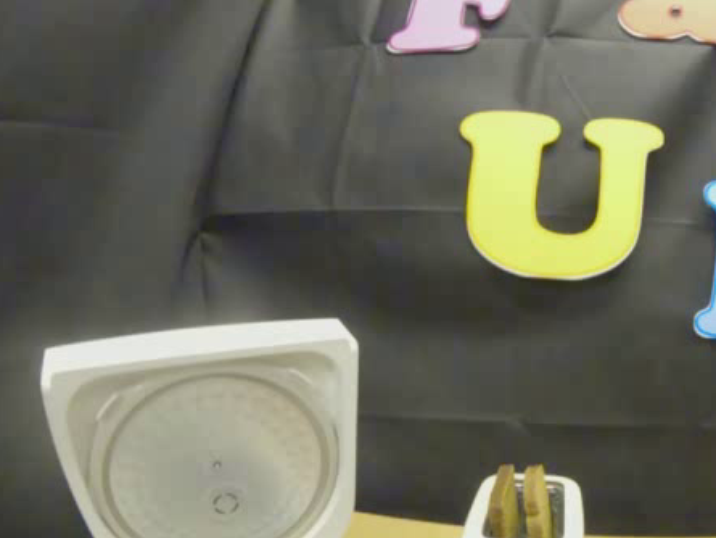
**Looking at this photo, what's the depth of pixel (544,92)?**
Pixel (544,92) has a depth from the camera of 822 mm.

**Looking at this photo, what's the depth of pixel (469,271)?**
Pixel (469,271) has a depth from the camera of 837 mm.

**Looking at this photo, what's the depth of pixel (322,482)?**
Pixel (322,482) has a depth from the camera of 443 mm.

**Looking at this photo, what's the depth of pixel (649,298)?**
Pixel (649,298) has a depth from the camera of 728 mm.

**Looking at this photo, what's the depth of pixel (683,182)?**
Pixel (683,182) has a depth from the camera of 721 mm.

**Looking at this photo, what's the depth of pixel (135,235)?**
Pixel (135,235) has a depth from the camera of 875 mm.

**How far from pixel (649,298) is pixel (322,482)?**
The 3D distance between pixel (322,482) and pixel (649,298) comes to 609 mm.

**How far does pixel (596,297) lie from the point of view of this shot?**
Looking through the camera, pixel (596,297) is about 761 mm away.

